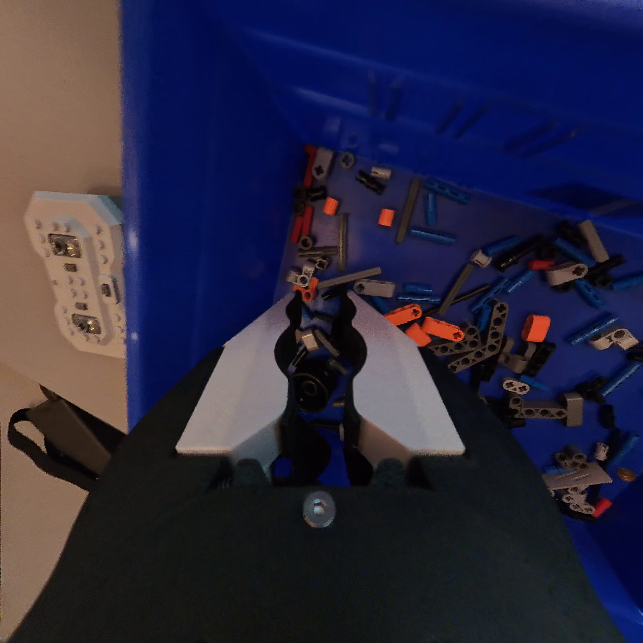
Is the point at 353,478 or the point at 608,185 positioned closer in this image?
the point at 608,185

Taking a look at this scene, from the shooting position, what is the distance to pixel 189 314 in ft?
0.33

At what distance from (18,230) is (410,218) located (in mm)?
277

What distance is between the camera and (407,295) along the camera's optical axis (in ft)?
0.52

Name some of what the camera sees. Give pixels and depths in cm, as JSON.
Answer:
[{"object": "black wheel", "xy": [310, 386], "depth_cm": 18.1}]

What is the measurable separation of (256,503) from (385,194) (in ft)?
0.47

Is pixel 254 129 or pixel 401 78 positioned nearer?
pixel 401 78

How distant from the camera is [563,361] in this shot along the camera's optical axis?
158 millimetres

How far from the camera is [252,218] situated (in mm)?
117

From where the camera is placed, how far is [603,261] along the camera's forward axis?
13.2 centimetres

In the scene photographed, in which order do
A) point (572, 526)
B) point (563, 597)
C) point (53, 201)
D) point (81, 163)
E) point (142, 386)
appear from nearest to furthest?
point (563, 597) < point (142, 386) < point (53, 201) < point (81, 163) < point (572, 526)

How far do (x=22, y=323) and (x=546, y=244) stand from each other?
0.39m

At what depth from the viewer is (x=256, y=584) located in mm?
41

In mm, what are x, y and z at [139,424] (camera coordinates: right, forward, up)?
(-46, 68, -26)

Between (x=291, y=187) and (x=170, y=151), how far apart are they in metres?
0.08

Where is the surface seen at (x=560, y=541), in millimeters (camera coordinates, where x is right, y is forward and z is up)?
(43, 48, -40)

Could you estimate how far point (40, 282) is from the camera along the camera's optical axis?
21.3 centimetres

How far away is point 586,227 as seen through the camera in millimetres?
128
